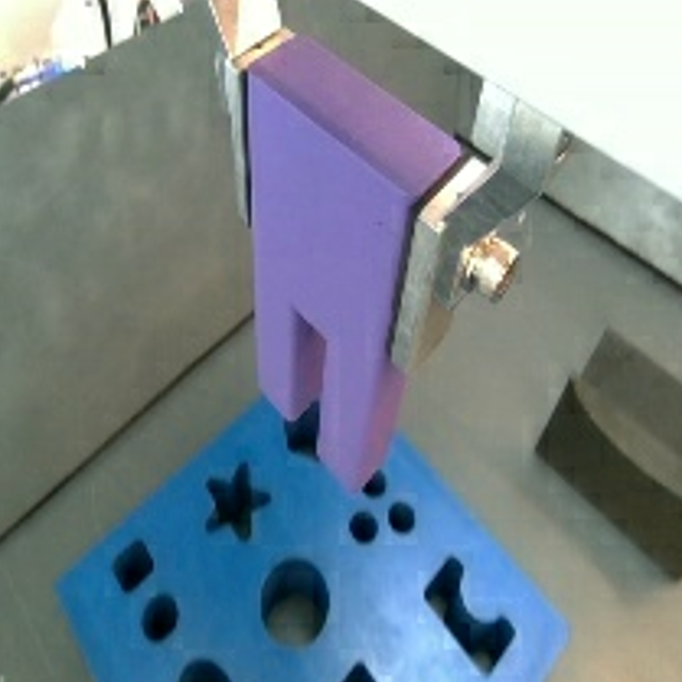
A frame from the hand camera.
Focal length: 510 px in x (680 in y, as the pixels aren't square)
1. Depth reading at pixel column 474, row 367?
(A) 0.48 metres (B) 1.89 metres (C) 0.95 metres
A
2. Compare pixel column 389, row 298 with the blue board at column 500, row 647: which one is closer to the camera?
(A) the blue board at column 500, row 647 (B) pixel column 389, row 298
B
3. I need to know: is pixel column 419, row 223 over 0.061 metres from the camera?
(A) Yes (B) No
A
